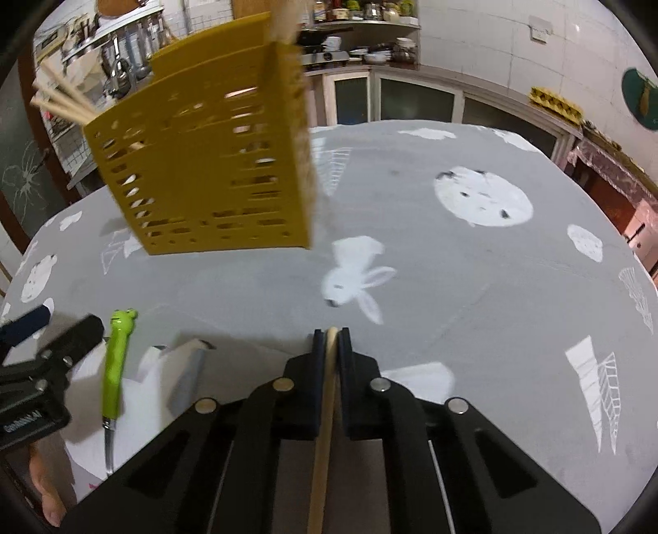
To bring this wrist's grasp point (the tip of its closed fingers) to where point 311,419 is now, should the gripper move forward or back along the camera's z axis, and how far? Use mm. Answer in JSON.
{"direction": "back", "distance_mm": 62}

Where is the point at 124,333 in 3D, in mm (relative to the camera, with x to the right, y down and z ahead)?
(-144, 45, 130)

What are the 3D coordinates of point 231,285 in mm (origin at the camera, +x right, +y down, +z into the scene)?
(-64, 10, 156)

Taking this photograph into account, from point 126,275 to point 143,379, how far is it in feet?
0.344

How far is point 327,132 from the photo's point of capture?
0.943 ft

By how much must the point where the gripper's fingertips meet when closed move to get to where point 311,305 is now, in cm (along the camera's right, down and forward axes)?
(-1.2, -1.6, 1.4)

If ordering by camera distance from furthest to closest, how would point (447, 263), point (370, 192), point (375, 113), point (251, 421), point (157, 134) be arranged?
1. point (375, 113)
2. point (370, 192)
3. point (447, 263)
4. point (157, 134)
5. point (251, 421)

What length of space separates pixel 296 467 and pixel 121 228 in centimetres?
28.9

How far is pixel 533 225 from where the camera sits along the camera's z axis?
0.567ft

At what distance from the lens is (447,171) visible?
0.733 feet

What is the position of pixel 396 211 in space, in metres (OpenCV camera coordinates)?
(0.051, -0.045, 0.188)

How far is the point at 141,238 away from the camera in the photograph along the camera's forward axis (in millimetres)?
170

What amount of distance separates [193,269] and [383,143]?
0.236 meters

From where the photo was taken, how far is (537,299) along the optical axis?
12.9cm

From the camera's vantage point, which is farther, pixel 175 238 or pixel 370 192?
pixel 370 192

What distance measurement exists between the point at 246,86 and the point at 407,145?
0.216m

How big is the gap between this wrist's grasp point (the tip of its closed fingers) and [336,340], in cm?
1.3

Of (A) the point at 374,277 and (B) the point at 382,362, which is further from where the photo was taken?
(A) the point at 374,277

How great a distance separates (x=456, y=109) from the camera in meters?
0.870

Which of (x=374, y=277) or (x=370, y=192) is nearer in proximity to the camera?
(x=374, y=277)

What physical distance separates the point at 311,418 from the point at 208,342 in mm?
91

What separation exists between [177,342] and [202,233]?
0.079m

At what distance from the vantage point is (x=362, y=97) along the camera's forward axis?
3.814 feet

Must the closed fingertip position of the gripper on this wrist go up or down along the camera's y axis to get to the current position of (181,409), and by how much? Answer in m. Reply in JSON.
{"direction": "down", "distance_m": 0.039}

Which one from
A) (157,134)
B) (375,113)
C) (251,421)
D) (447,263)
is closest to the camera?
(251,421)

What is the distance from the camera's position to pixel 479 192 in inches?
7.89

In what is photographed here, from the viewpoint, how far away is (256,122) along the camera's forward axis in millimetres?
109
